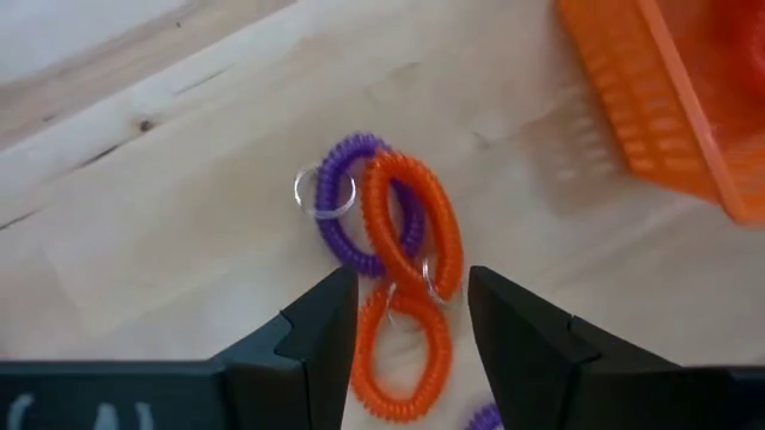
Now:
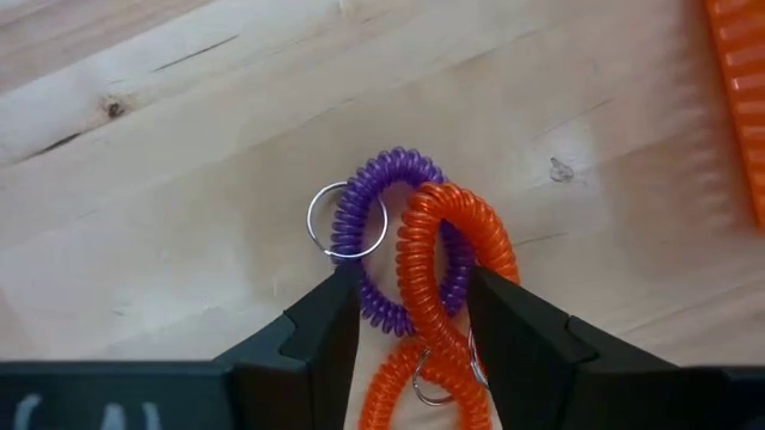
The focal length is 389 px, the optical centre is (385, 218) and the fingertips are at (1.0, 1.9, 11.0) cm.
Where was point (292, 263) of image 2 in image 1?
[284, 228]
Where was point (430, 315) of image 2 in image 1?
[395, 258]
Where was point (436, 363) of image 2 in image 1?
[404, 296]
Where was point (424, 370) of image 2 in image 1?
[395, 304]
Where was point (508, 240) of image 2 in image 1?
[448, 199]
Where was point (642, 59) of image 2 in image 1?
[526, 60]
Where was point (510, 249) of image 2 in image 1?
[450, 205]
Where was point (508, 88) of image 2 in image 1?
[435, 87]
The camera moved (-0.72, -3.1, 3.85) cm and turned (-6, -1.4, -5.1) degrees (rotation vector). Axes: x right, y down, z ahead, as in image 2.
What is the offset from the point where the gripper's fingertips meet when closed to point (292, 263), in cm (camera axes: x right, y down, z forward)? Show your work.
Match in image 1: (284, 228)
Lens distortion: small
With the camera's turn undone = (284, 228) rotated by (6, 1.4, 5.1) degrees = (295, 179)
Parallax in y = 179 - 263 = -84 px
Pixels from centre = 179 - 218 = -39 px
Depth = (focal length × move down - pixels from centre × move ahead) / parallax = (389 × (-3.1) - (-39) × 3.85) / (-84) = (-1205.9 - (-150.15)) / (-84) = -1055.75 / (-84) = 12.6 cm
Right of the camera = (x - centre x) × depth / focal length = (292 - 385) × 12.6 / 389 = -3.0 cm
Down from the camera = (y - centre y) × depth / focal length = (263 - 218) × 12.6 / 389 = 1.5 cm
From the fingertips = (right, down, depth) - fingertips = (-3.0, 1.5, 12.6) - (1.0, 1.9, 11.0) = (-4.0, -0.4, 1.6) cm
Between the fingers? no
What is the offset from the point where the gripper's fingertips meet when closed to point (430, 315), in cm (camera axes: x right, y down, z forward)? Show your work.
Match in image 1: (395, 258)
Lens distortion: small
With the camera's turn undone = (395, 258) rotated by (6, 1.4, 5.1) degrees = (403, 218)
Parallax in y = 218 - 315 = -97 px
Pixels from centre = 218 - 218 = 0 px
Depth = (focal length × move down - pixels from centre × move ahead) / parallax = (389 × (-3.1) - 0 × 3.85) / (-97) = (-1205.9 - 0) / (-97) = -1205.9 / (-97) = 12.4 cm
Right of the camera = (x - centre x) × depth / focal length = (430 - 385) × 12.4 / 389 = 1.4 cm
Down from the camera = (y - centre y) × depth / focal length = (315 - 218) × 12.4 / 389 = 3.1 cm
From the fingertips = (right, down, depth) - fingertips = (1.4, 3.1, 12.4) - (1.0, 1.9, 11.0) = (0.4, 1.2, 1.4) cm
Between the fingers? maybe
